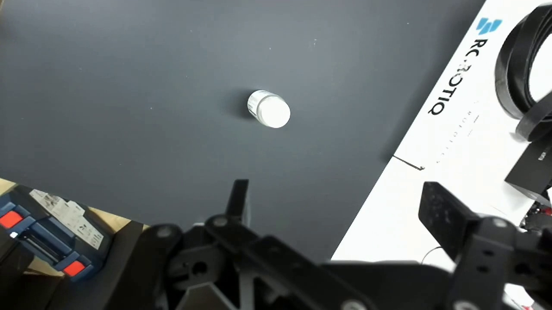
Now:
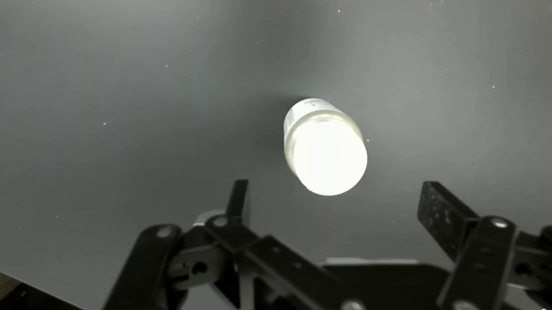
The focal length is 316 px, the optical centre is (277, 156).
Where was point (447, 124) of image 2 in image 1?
[323, 99]
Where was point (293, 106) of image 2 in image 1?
[252, 94]
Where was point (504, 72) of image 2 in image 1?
[344, 74]
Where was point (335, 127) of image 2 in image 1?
[277, 100]
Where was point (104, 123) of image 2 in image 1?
[151, 107]
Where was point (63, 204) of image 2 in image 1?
[125, 156]
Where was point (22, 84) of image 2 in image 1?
[103, 88]
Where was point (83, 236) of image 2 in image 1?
[136, 174]
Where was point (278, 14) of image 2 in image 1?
[242, 49]
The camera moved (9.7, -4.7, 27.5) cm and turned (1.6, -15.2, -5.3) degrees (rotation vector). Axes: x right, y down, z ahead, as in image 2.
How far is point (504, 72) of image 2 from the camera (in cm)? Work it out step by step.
In image 1: (344, 74)
Lens distortion: small
Without the rotation = (344, 74) rotated by (-1.6, 15.2, 5.3) degrees = (446, 87)
Disparity in x = 446 - 504 = -58 px
Pixels from centre = 446 - 277 = 169 px
Depth = (focal length · move right - pixels from centre · move ahead) / disparity = (316 · 9.7 - 169 · 27.5) / (-58) = (3065.2 - 4647.5) / (-58) = -1582.3 / (-58) = 27.3 cm
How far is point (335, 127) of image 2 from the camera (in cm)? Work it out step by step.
In image 1: (277, 100)
Lens distortion: small
Without the rotation = (277, 100) rotated by (-1.6, 15.2, 5.3) degrees = (368, 111)
Disparity in x = 368 - 335 = 33 px
Pixels from centre = 368 - 277 = 91 px
Depth = (focal length · move right - pixels from centre · move ahead) / disparity = (316 · 9.7 - 91 · 27.5) / 33 = (3065.2 - 2502.5) / 33 = 562.7 / 33 = 17.1 cm
